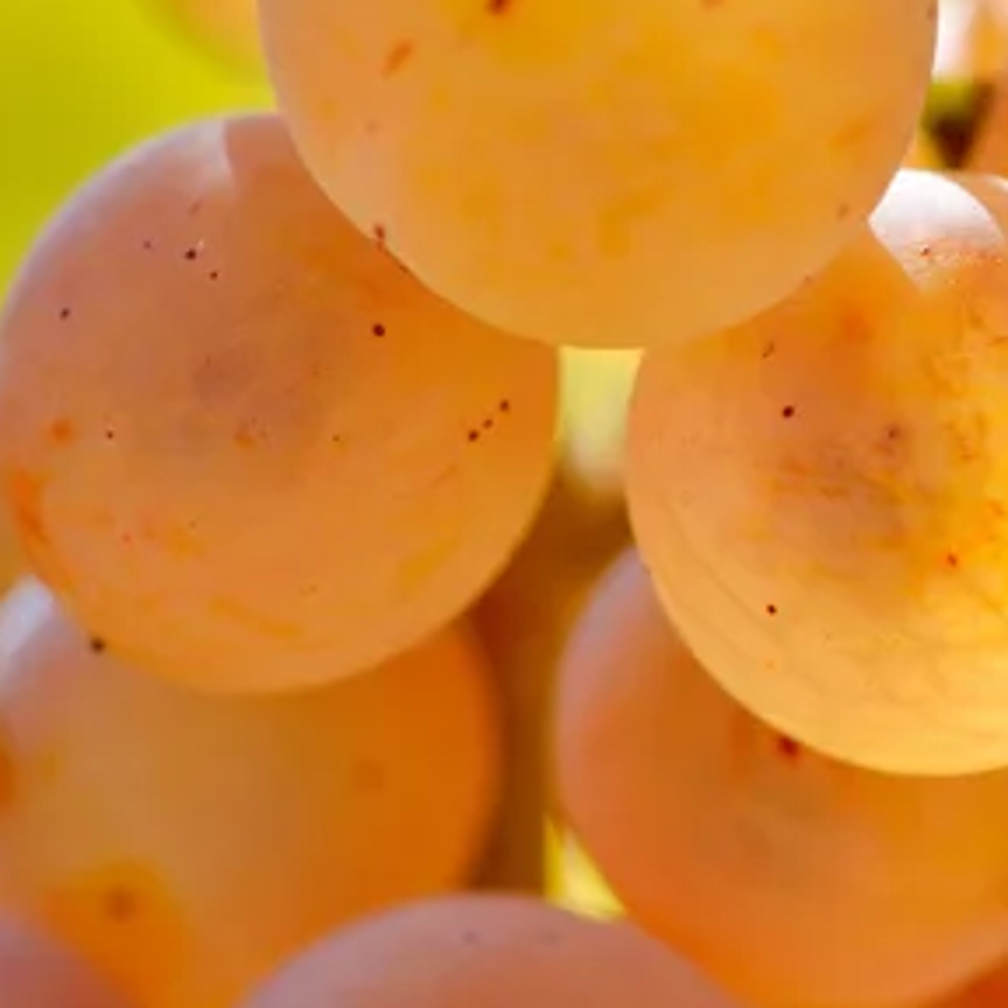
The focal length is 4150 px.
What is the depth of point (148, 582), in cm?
9.2
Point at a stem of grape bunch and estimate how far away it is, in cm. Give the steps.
Location: (533, 656)
Opposite edges: (498, 887), (572, 460)
Apparent size = √((572 - 498)² + (887 - 460)²) = 433 px
Real size ≈ 1.1 cm
Distance = focal length · real size / apparent size = 4150 · 1.1 / 433 = 10.5 cm
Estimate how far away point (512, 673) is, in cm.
10.8
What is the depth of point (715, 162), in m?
0.08
